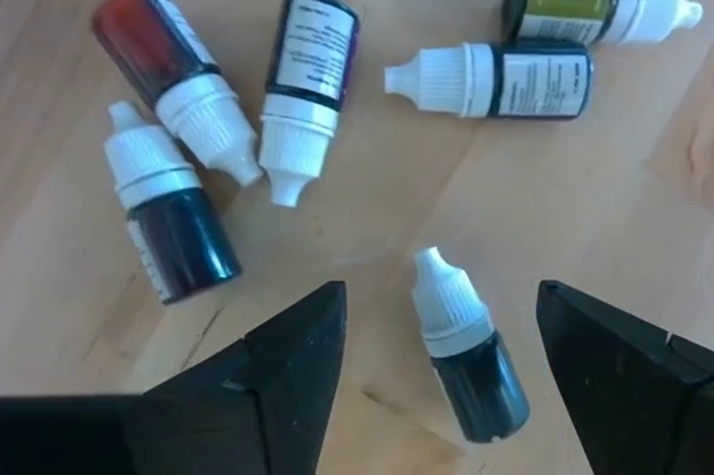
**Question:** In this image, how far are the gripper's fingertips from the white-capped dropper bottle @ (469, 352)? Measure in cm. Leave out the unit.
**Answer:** 1.2

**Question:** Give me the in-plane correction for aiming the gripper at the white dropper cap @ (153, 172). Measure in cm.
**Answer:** 6.9 left; 3.3 up

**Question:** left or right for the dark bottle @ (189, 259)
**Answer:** left

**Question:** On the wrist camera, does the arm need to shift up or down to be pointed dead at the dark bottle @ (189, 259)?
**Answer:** up

